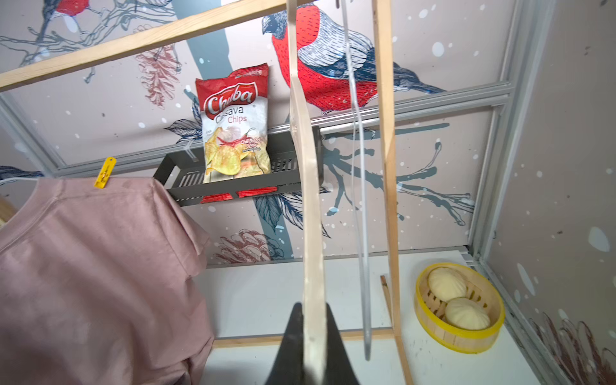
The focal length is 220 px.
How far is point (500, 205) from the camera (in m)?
0.547
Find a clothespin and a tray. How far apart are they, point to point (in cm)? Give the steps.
Clothespin: at (107, 166), depth ≈ 38.8 cm
Tray: at (189, 189), depth ≈ 46.7 cm
Difference in the image plane ≈ 11.0 cm
Depth difference = 46.7 − 38.8 = 7.9 cm
Distance = √(difference in the image plane² + depth difference²) = √(11.0² + 7.9²) = 13.5 cm
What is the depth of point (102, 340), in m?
0.397
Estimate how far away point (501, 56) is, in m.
0.439
